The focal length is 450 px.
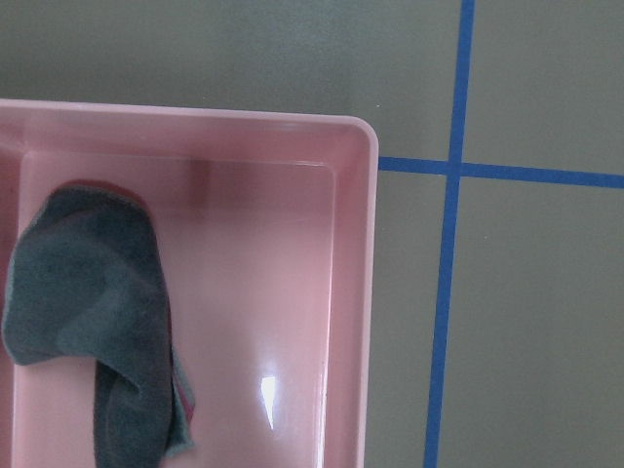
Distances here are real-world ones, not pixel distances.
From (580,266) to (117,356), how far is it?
332mm

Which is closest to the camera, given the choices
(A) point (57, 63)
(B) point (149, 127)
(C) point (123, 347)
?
(B) point (149, 127)

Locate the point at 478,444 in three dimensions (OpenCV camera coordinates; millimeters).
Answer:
(124, 160, 339)

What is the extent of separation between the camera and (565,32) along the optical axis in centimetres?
33.7

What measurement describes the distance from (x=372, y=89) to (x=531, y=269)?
18.0cm

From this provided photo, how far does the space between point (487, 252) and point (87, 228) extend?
28.5 cm

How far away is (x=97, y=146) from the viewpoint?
301mm

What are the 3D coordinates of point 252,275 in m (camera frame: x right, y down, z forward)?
(-0.044, 0.031, 0.326)

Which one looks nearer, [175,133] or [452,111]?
[175,133]

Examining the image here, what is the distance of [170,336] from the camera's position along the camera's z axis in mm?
319

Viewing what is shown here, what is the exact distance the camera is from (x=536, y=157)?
33.8cm

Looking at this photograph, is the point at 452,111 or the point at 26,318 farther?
the point at 452,111

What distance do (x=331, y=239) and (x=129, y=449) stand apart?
194 mm

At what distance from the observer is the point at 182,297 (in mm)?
325

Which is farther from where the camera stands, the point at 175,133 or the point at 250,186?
the point at 250,186

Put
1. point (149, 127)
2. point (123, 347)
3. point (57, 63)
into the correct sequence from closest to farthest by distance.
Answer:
point (149, 127) → point (123, 347) → point (57, 63)

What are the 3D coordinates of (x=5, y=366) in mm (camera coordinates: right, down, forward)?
(-214, 93, 312)

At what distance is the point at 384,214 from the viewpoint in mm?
333

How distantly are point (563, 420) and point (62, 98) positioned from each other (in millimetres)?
440

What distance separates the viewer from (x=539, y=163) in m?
0.338

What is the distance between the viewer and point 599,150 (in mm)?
340

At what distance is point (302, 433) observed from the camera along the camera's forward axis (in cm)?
32.9

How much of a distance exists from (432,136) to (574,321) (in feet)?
0.582
